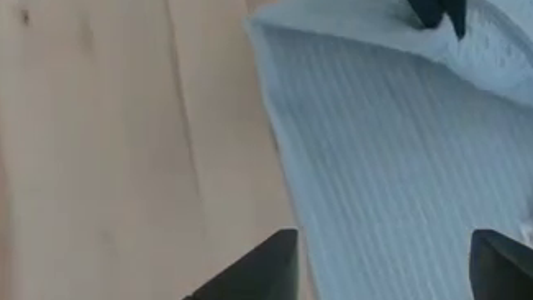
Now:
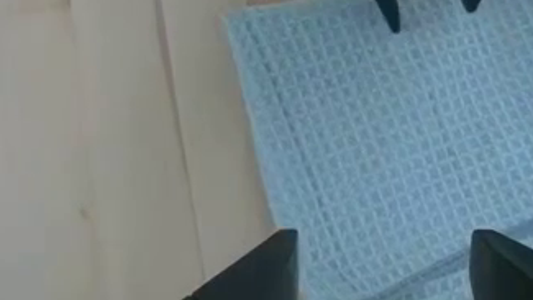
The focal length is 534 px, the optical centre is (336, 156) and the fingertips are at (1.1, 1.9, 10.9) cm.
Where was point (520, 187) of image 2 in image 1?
[516, 194]
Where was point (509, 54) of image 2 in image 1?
[500, 73]
